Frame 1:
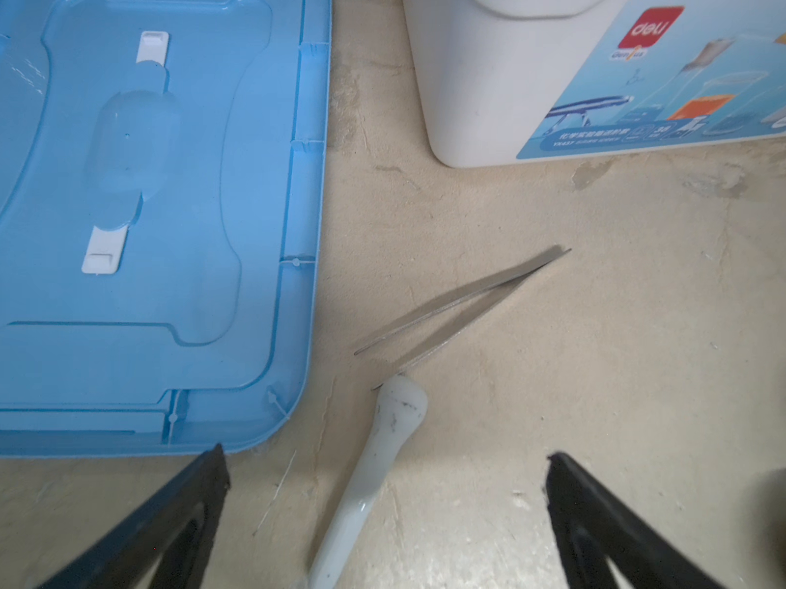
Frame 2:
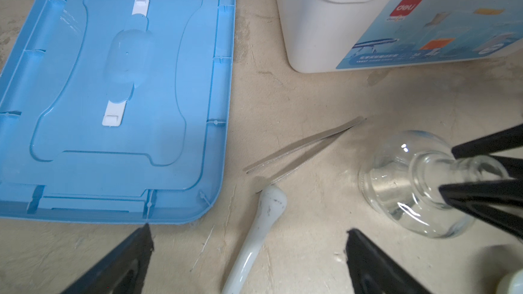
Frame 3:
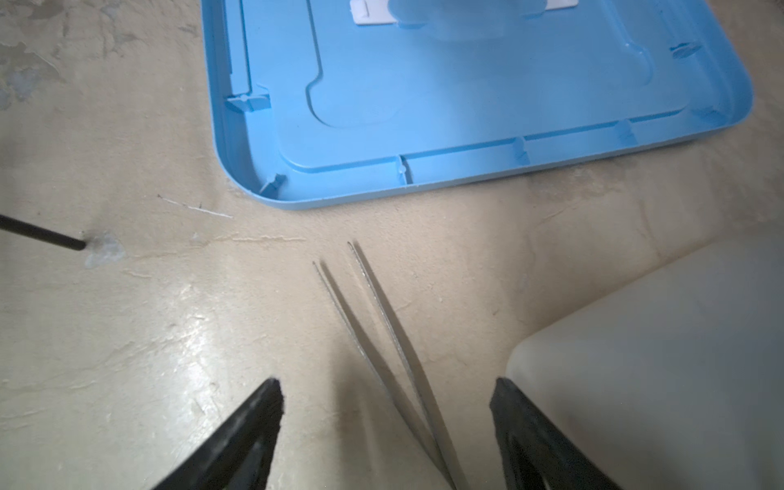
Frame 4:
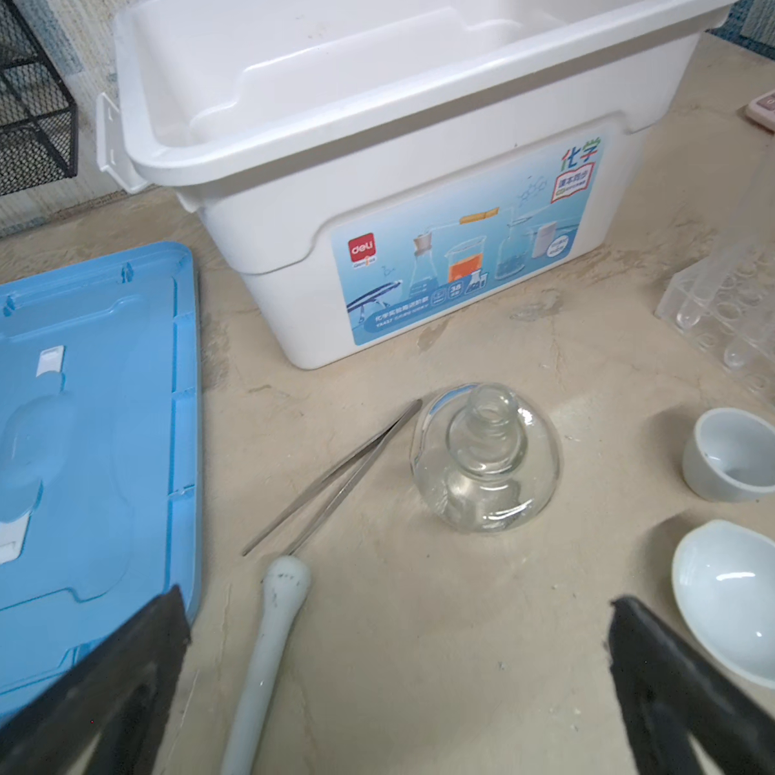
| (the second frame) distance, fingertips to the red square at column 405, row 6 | 18.5cm |
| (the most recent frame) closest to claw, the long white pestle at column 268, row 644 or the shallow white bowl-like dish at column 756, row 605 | The long white pestle |
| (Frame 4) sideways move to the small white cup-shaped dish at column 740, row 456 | 19.6cm right |
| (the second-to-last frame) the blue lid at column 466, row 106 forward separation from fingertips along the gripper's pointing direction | 12.5cm |
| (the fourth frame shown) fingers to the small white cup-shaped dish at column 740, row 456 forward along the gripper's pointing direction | 13.4cm |
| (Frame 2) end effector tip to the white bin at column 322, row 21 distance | 15.4cm |
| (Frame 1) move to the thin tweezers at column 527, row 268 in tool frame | 8.8cm right / 0.6cm up / 12.0cm forward |
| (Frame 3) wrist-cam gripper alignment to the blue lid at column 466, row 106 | 5.1cm right / 8.0cm up |
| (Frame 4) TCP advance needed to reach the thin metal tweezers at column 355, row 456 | 16.8cm |
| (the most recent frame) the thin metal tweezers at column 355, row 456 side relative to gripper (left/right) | Left |
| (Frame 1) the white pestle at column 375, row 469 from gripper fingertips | 6.8cm |
